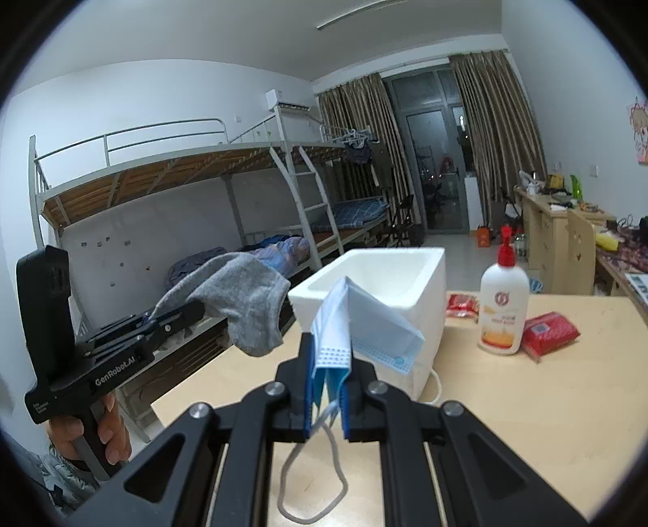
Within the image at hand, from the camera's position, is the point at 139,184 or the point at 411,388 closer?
the point at 411,388

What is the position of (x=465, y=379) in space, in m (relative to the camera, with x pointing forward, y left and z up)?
(0.295, -0.204, -0.150)

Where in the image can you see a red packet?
(549,335)

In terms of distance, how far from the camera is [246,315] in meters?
0.198

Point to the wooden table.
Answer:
(527, 397)

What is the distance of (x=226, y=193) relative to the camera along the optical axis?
2.525 meters

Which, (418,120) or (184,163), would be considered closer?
(184,163)

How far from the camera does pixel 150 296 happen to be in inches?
73.93

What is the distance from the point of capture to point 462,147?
2859 mm

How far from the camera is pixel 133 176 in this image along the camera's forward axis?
1.153m

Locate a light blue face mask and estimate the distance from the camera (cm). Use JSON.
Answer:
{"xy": [365, 320], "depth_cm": 15.6}

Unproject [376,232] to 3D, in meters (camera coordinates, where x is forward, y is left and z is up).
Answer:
(3.481, -0.739, 0.625)

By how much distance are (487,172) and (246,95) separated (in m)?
3.406

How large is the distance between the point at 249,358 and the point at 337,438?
0.886 ft

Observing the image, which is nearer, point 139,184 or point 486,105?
point 139,184

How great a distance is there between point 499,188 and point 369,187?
6.715 ft

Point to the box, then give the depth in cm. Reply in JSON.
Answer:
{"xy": [421, 292], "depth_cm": 24.6}

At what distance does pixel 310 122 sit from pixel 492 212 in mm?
3098

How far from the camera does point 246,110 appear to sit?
102.73 inches

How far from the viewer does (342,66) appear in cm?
304.6

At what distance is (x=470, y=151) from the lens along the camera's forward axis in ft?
9.258
